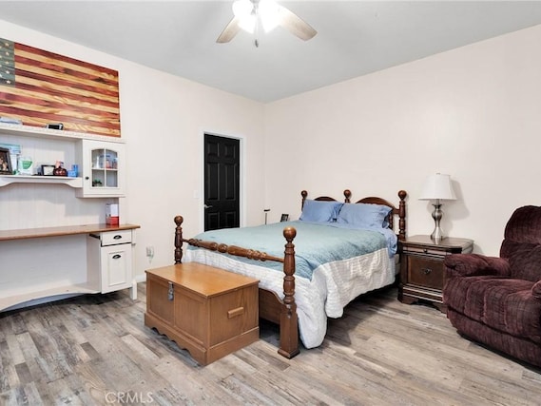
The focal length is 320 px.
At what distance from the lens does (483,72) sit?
3.22 meters

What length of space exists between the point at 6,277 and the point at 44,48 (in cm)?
228

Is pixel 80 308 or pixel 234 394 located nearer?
pixel 234 394

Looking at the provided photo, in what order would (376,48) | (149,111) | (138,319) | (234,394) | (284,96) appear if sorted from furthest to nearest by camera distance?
(284,96), (149,111), (376,48), (138,319), (234,394)

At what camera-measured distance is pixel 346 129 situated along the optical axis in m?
4.39

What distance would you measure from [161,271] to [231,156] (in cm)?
285

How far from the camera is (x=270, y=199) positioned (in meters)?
5.47

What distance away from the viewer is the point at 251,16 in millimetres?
2386

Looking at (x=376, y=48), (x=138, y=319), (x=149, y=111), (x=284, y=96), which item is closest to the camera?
(x=138, y=319)

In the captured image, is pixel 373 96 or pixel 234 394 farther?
pixel 373 96

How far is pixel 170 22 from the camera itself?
115 inches

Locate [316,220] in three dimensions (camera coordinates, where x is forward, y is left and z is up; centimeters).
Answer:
(420, -61, -23)

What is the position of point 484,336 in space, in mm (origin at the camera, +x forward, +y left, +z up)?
(2220, -1516, -943)

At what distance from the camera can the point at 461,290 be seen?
2381 millimetres

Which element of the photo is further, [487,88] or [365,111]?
[365,111]

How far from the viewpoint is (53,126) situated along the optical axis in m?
3.11

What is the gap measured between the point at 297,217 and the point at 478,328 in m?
3.06

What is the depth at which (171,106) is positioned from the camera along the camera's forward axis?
4.25 meters

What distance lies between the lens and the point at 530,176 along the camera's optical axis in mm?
2966

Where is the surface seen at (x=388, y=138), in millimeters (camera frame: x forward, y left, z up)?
(3974, -1491, 817)

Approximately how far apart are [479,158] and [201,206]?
11.5 feet

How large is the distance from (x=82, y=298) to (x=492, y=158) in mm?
4540

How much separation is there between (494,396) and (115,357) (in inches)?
93.3
